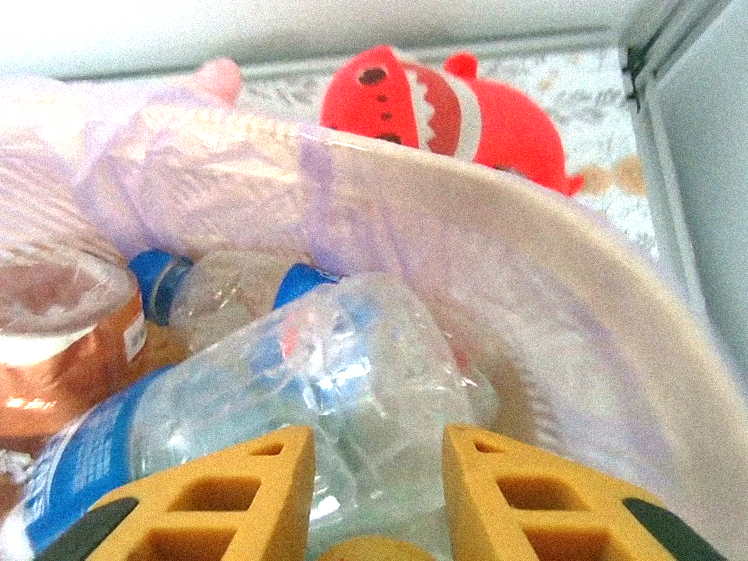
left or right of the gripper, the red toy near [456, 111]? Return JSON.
{"estimate": "right"}
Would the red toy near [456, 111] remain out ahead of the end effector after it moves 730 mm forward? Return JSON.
{"estimate": false}
